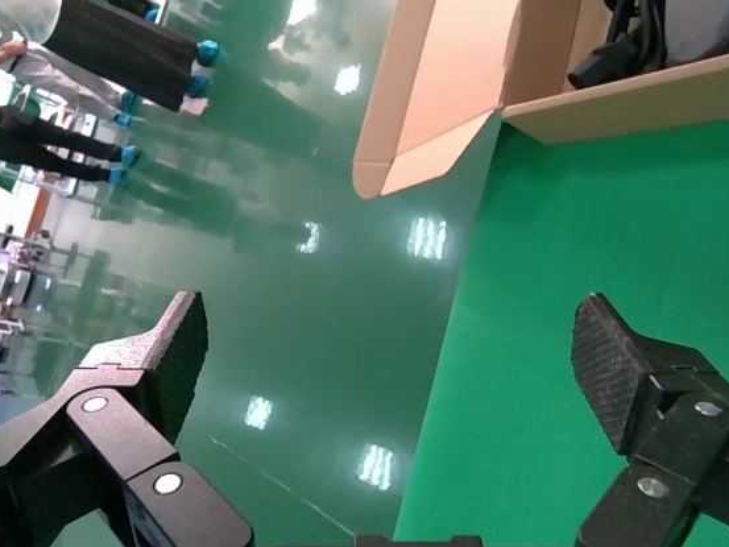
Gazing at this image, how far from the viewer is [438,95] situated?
512 mm

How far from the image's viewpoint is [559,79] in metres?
0.420

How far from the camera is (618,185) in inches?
14.12

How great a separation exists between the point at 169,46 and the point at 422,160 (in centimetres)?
357.7

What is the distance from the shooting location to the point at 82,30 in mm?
3238

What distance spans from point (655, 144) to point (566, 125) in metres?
0.056

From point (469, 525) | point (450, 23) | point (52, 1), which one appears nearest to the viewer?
point (469, 525)

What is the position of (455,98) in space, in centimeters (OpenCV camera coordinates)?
(7.5, -14.6, 48.0)

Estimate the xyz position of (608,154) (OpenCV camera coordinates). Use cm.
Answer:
(15.7, -7.6, 37.1)

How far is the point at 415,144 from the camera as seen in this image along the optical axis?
1.724ft

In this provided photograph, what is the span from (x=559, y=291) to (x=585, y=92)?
0.398ft

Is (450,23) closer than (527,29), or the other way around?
(527,29)

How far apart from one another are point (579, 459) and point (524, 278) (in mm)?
123

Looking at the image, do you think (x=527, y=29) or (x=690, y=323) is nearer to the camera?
(x=690, y=323)

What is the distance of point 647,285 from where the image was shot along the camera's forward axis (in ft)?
1.062

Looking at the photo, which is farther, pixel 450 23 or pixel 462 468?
pixel 450 23

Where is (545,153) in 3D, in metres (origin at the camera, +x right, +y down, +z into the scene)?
(0.129, -0.086, 0.413)

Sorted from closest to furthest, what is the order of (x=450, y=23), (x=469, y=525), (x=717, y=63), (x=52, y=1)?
1. (x=717, y=63)
2. (x=469, y=525)
3. (x=450, y=23)
4. (x=52, y=1)

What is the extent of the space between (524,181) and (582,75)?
0.263ft

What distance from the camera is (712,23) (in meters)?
0.309

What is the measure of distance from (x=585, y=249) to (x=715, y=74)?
4.69 inches

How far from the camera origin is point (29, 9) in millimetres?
3077

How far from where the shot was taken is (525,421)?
35.7 centimetres
